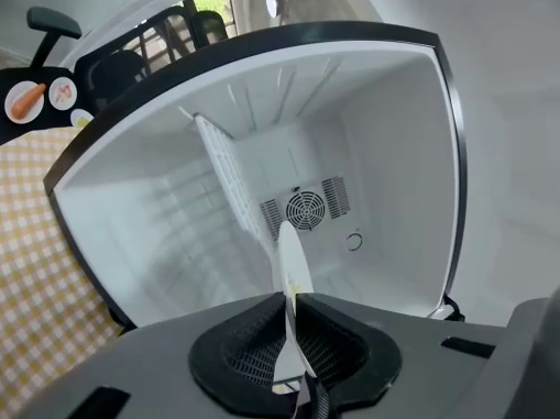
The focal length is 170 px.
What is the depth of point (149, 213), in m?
0.23
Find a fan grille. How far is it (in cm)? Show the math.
Location: (305, 209)
Endpoints: (292, 196), (318, 222)
Span in pixels = √((318 − 292)² + (222 − 196)²) = 37 px
Real span ≈ 7.7 cm
Depth = focal length × real span ÷ span in pixels = 170 × 7.7 ÷ 37 = 35.4 cm
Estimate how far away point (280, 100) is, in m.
0.16
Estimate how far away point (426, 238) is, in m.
0.20
